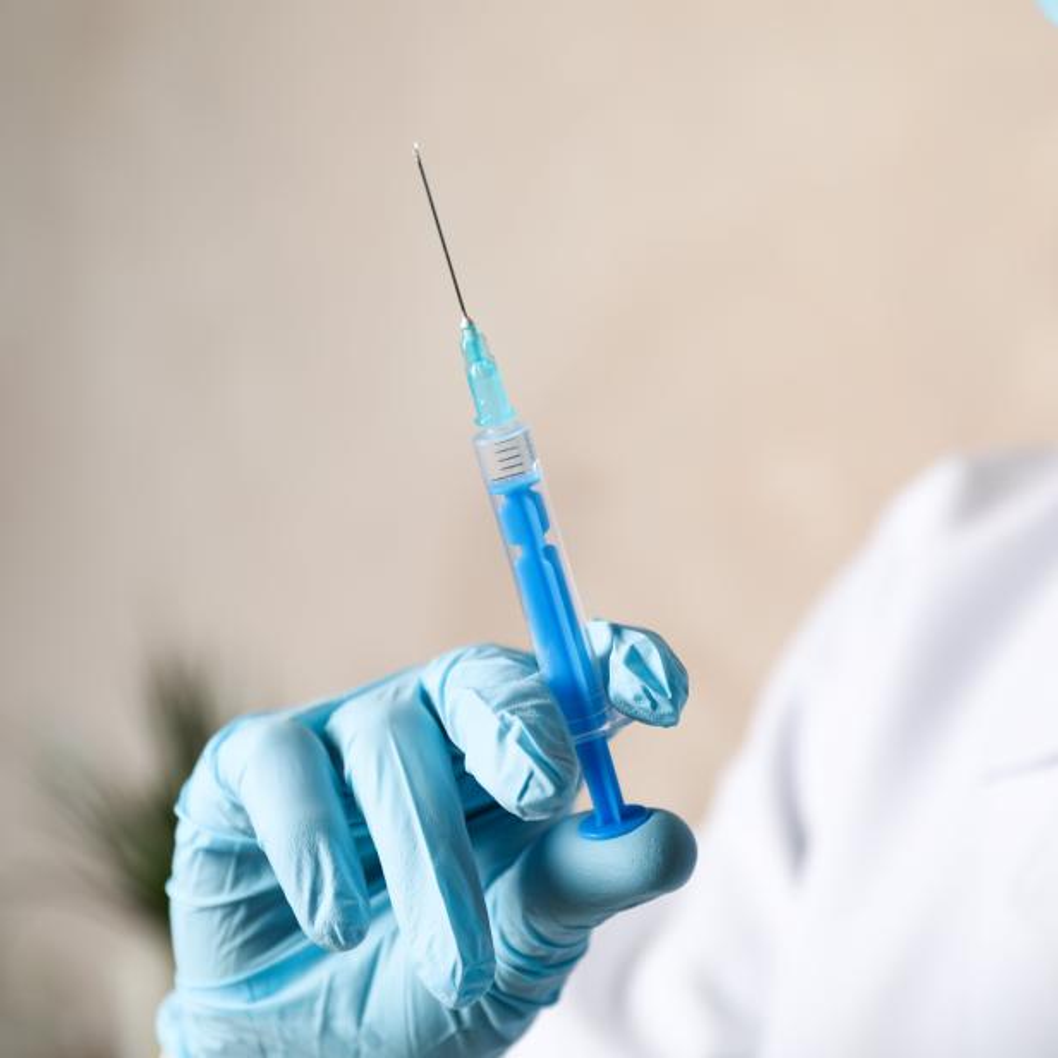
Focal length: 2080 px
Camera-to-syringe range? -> 43 cm
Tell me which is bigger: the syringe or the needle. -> The syringe
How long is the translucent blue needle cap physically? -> 2 cm
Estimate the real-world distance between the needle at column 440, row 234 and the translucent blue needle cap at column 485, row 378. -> 5 cm
